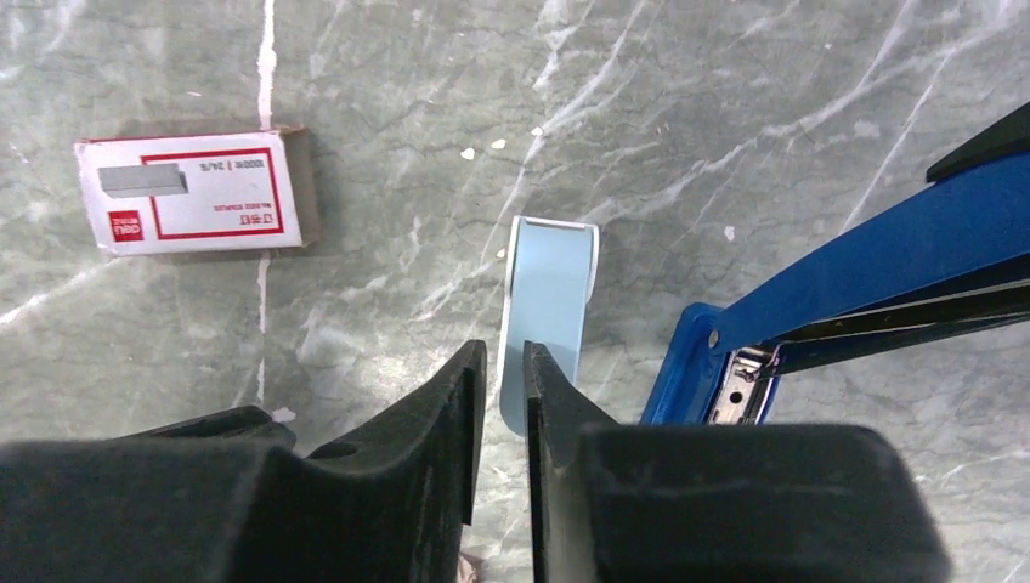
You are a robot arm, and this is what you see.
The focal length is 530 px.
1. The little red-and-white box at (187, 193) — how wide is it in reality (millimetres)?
roughly 36mm
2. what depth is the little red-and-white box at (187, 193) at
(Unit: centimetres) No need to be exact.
roughly 17cm
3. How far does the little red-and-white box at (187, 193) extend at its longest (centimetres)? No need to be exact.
roughly 7cm
